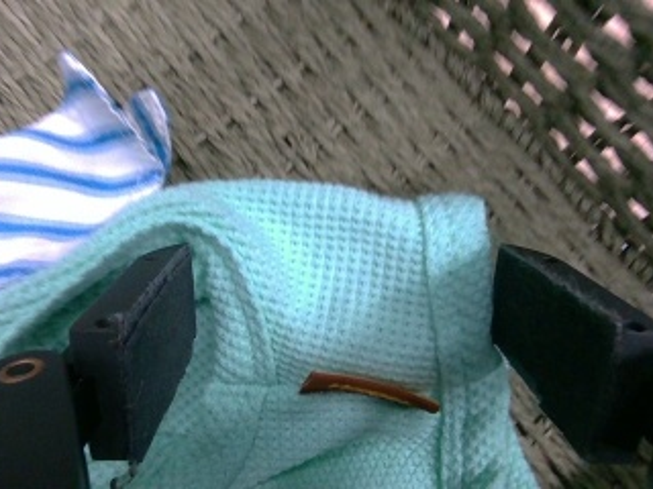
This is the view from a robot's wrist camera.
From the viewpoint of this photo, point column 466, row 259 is 9.5 centimetres away.
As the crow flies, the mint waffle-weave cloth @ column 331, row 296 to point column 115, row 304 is 4.3 centimetres.
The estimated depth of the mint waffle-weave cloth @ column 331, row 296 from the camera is 9.3 centimetres.
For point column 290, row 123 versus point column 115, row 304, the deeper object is point column 290, row 123.
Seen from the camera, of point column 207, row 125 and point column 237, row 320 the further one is point column 207, row 125.
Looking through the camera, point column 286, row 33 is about 13.8 centimetres away.
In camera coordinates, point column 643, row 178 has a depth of 11.6 centimetres.
